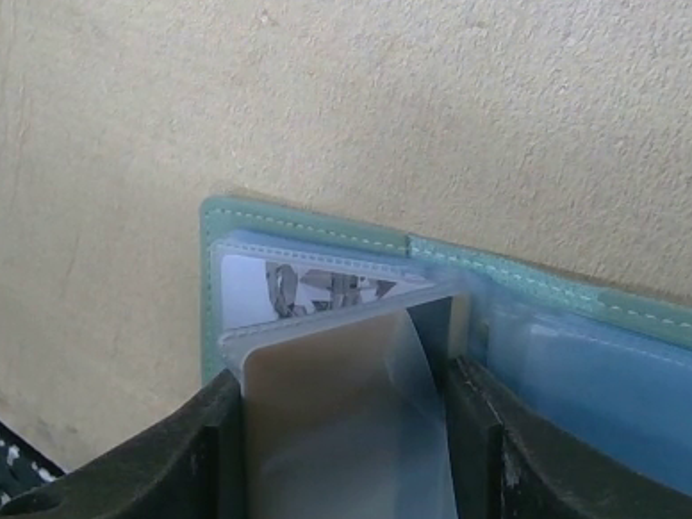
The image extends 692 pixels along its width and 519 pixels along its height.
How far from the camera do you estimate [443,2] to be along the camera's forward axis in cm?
13.6

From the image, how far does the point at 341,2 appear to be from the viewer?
0.485 feet

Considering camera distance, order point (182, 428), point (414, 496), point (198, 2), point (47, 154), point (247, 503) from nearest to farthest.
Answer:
point (182, 428)
point (247, 503)
point (414, 496)
point (198, 2)
point (47, 154)

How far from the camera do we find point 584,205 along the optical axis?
13.1 cm

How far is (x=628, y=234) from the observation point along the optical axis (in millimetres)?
127

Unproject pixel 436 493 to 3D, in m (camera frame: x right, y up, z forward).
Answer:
(0.020, -0.051, 0.151)

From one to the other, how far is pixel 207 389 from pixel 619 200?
81mm

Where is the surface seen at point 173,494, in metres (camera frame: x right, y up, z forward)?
(-0.020, -0.027, 0.079)

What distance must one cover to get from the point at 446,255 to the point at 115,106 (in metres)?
0.10

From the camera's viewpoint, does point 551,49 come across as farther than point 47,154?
No

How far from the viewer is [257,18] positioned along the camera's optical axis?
0.16 metres

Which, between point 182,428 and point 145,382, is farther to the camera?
point 145,382

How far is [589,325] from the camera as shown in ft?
0.44

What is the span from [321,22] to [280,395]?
7.9 cm

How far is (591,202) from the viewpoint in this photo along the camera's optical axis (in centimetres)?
13.0

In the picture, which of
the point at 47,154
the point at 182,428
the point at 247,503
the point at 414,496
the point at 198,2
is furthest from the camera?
the point at 47,154

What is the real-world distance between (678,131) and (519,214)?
3.3 cm

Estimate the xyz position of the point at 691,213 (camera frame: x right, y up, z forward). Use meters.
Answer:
(0.060, 0.008, 0.121)

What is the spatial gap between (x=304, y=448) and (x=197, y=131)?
3.54 inches

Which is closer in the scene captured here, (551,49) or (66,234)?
(551,49)

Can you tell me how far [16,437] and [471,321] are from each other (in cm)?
22.2

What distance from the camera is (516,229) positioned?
5.49 inches

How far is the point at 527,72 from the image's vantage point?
130mm
